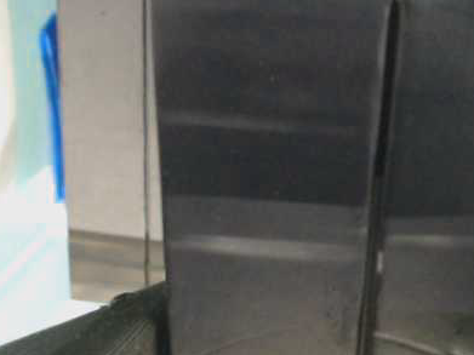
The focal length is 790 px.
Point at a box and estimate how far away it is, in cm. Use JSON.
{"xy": [270, 41], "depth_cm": 9.8}
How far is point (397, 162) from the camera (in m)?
0.108
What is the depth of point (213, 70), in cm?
10.0
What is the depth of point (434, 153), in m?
0.107
